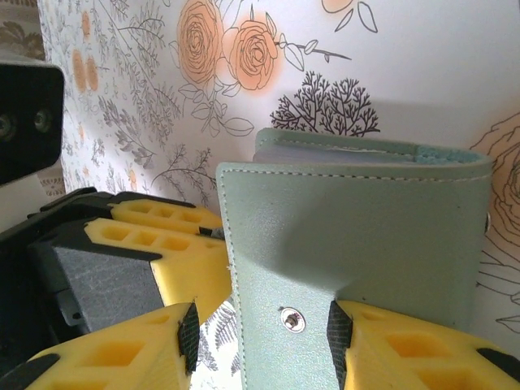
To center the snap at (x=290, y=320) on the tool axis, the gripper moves 1 cm to the right and 1 cm down.
